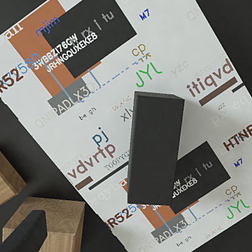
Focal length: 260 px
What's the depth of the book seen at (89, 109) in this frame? The camera is 19 cm from the book seen at (89, 109).
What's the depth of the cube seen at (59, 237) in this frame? The camera is 18 cm from the cube seen at (59, 237).
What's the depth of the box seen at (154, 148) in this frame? The camera is 15 cm from the box seen at (154, 148).
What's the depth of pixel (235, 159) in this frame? The camera is 19 cm from pixel (235, 159).
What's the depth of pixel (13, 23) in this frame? The camera is 19 cm from pixel (13, 23).
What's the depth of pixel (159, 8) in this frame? The camera is 17 cm from pixel (159, 8).
